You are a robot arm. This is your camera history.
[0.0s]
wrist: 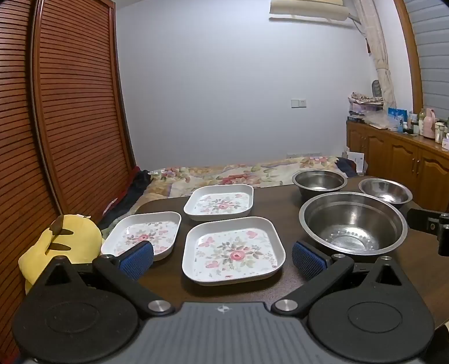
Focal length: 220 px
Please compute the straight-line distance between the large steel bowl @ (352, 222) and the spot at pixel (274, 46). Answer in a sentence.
distance from the large steel bowl @ (352, 222) to the spot at pixel (274, 46) is roughly 6.8 ft
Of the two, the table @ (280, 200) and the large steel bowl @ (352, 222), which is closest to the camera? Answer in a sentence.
Measured from the camera, the closer of the table @ (280, 200) and the large steel bowl @ (352, 222) is the large steel bowl.
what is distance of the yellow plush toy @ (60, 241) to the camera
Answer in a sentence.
The distance between the lens and the yellow plush toy @ (60, 241) is 1.8 ft.
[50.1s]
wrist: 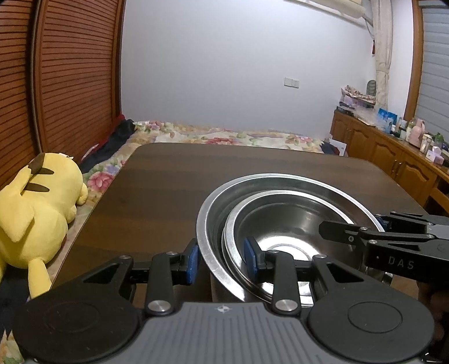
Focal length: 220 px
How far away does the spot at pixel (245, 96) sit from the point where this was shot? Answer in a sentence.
In camera coordinates, the spot at pixel (245, 96) has a depth of 6.6 ft.
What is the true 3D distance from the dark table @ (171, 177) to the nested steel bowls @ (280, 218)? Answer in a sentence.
The real-world distance between the dark table @ (171, 177) and the nested steel bowls @ (280, 218) is approximately 0.7 ft.
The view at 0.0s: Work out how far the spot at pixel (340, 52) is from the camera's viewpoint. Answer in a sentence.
Seen from the camera, the spot at pixel (340, 52) lies at a depth of 5.8 ft.
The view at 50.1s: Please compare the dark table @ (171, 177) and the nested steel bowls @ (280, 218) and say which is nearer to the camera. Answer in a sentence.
The nearer to the camera, of the dark table @ (171, 177) and the nested steel bowls @ (280, 218), is the nested steel bowls.
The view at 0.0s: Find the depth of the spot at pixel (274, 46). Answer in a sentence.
In camera coordinates, the spot at pixel (274, 46) has a depth of 5.9 ft.
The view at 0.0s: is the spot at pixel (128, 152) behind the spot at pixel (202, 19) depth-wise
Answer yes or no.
no
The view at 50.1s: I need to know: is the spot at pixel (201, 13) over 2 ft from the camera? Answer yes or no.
yes
